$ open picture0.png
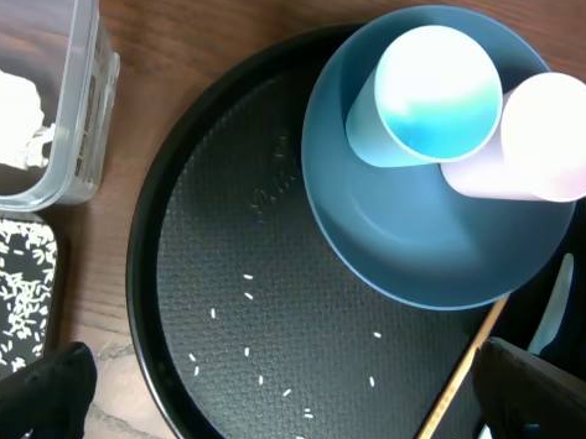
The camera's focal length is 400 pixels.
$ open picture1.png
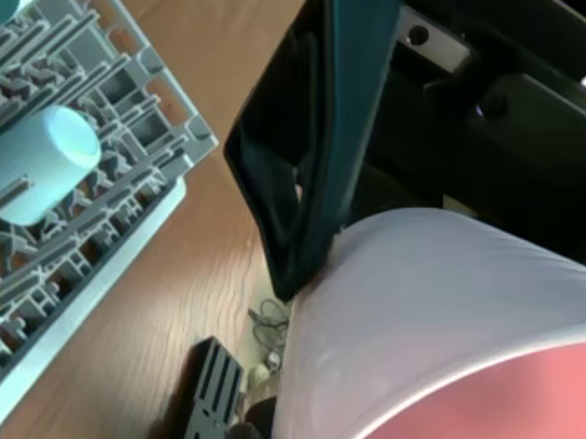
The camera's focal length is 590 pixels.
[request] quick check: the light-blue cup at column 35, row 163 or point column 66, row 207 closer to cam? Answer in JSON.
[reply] {"estimate": "light-blue cup at column 35, row 163"}
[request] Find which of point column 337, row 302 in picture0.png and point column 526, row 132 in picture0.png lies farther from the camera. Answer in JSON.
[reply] {"estimate": "point column 337, row 302 in picture0.png"}
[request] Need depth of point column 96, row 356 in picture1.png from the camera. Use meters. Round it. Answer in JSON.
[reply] {"estimate_m": 0.52}
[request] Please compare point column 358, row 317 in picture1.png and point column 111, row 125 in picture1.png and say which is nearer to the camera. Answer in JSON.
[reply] {"estimate": "point column 358, row 317 in picture1.png"}
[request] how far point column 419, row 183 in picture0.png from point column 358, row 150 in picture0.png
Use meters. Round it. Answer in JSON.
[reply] {"estimate_m": 0.06}
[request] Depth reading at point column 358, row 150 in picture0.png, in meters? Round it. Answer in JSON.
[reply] {"estimate_m": 0.29}
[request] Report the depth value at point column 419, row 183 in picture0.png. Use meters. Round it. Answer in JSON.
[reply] {"estimate_m": 0.31}
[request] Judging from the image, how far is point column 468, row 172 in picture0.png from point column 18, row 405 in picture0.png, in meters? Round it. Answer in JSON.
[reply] {"estimate_m": 0.27}
